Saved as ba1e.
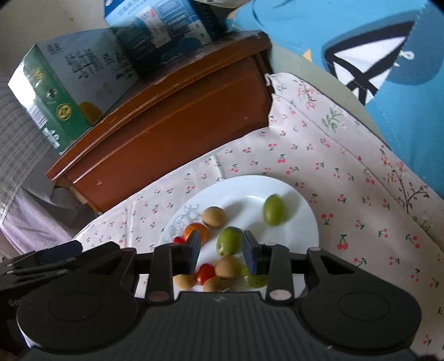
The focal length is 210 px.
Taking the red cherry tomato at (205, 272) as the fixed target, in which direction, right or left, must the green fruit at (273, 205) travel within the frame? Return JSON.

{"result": "left"}

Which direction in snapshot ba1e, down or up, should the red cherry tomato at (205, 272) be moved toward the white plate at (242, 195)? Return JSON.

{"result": "up"}

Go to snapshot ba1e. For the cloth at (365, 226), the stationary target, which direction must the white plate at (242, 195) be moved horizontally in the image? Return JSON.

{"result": "right"}

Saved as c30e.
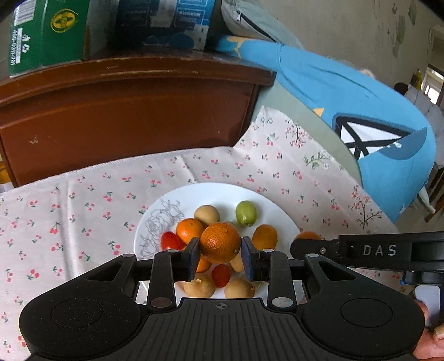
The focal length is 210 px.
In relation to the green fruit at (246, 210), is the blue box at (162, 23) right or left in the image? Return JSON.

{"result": "left"}

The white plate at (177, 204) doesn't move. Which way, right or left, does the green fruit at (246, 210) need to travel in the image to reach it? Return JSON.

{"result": "left"}

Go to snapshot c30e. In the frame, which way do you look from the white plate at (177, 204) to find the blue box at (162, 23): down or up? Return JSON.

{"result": "up"}

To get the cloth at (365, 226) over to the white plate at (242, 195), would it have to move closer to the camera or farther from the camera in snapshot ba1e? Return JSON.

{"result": "farther"}

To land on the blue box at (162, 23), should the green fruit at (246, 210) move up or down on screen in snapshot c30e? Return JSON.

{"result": "up"}

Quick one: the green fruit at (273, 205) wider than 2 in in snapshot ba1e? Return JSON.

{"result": false}

